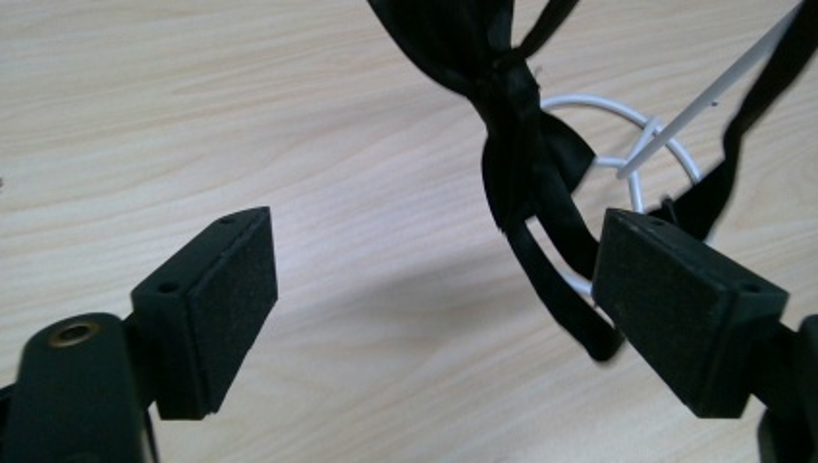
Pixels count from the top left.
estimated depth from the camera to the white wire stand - 26.8 centimeters.
